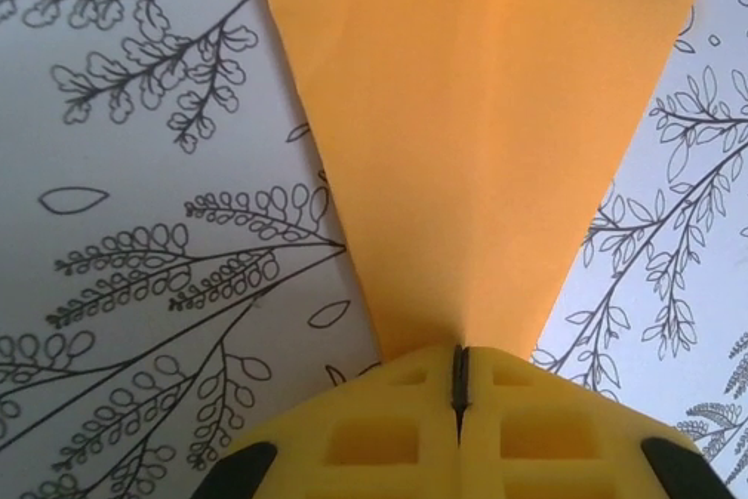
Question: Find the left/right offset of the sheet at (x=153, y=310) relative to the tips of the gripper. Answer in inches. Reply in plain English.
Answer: I need to move sideways to line up with the sheet at (x=153, y=310), and the move is 1.6 in left.

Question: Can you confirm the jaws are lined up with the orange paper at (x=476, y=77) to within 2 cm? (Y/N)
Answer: N

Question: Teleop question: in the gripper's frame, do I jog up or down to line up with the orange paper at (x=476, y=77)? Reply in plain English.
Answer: For pointing at the orange paper at (x=476, y=77), the required vertical shift in gripper coordinates is up.

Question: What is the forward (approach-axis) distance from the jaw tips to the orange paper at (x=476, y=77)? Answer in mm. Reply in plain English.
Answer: The forward offset of the orange paper at (x=476, y=77) from the gripper's fingertips along the gripper's pointing direction is 20 mm.

